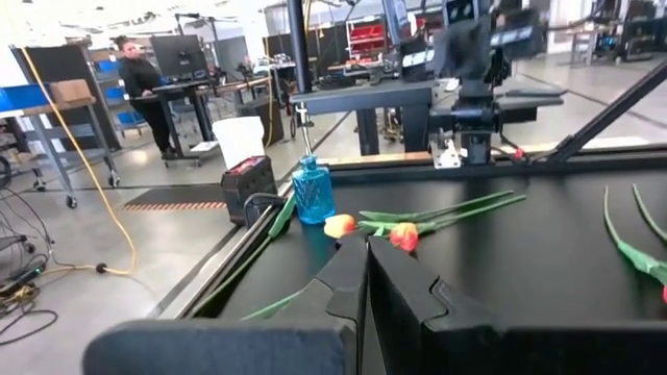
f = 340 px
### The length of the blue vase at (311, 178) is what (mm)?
111 millimeters

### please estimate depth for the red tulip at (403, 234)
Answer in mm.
440 millimeters

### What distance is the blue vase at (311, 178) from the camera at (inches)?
21.2 inches

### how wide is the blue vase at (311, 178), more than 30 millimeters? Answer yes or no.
yes

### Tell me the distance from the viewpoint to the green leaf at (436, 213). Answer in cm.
53.6 centimeters

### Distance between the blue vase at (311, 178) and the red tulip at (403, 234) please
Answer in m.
0.179 meters

